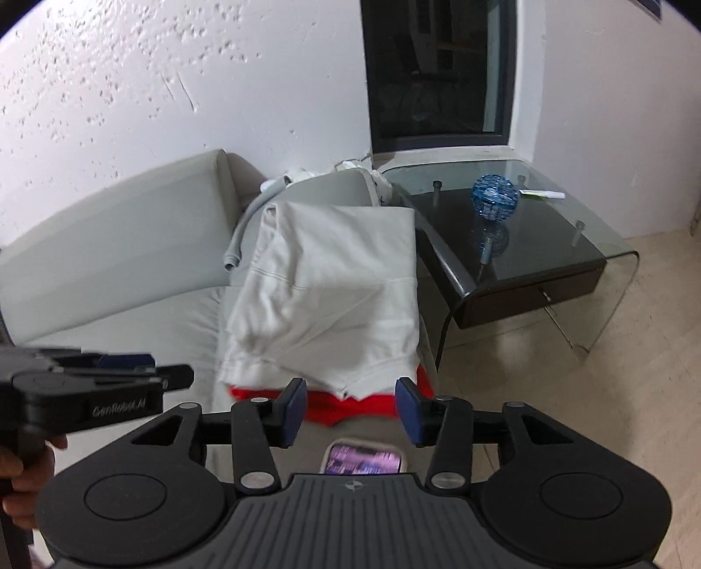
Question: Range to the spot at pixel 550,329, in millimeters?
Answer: 920 millimeters

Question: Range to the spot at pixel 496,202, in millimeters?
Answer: 546 millimeters

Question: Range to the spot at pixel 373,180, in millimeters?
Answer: 615 millimeters

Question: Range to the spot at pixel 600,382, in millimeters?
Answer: 760 millimeters

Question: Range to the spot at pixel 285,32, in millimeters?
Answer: 506 millimeters

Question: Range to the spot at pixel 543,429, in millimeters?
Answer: 73 millimeters

